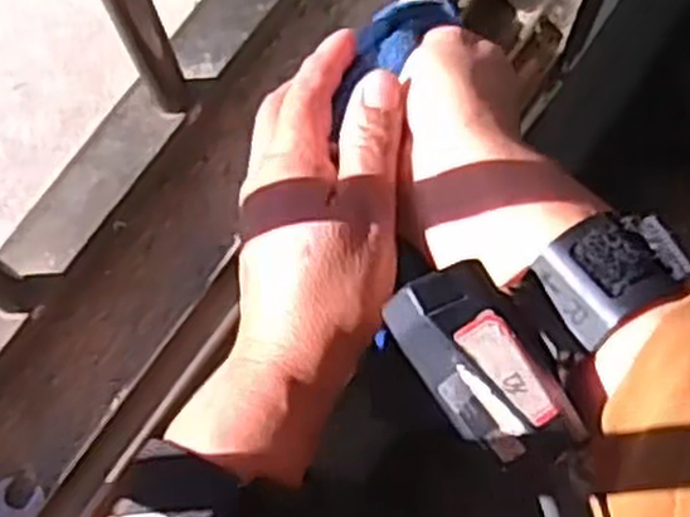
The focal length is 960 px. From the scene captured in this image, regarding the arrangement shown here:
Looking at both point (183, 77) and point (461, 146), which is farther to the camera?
point (183, 77)

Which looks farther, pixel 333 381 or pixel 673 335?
pixel 333 381

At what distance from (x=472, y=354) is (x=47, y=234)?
252mm

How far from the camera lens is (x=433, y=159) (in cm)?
34.7

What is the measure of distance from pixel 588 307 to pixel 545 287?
1.6 cm

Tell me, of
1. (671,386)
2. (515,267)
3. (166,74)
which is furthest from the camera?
(166,74)

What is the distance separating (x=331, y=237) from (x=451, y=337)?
2.62 inches

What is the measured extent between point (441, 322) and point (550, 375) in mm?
37

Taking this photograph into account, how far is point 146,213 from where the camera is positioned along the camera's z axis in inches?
18.78

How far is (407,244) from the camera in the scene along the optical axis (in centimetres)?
35.6

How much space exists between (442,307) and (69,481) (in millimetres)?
218

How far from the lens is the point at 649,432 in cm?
27.8

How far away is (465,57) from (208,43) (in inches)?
6.74

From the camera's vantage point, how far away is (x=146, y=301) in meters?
0.48

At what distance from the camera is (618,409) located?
0.29 m

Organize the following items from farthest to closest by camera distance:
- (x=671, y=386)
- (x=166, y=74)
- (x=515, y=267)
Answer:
(x=166, y=74) → (x=515, y=267) → (x=671, y=386)

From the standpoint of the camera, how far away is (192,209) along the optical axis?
19.15 inches

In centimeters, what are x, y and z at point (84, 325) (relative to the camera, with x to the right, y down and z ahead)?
(-12.8, 3.3, 47.5)

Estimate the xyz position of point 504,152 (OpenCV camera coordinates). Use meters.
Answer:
(0.056, -0.037, 0.337)

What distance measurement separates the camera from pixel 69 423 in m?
0.46

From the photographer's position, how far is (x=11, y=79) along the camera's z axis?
166.1 cm

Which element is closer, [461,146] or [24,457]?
[461,146]

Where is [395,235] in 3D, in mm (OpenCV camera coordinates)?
(19, -8, 353)
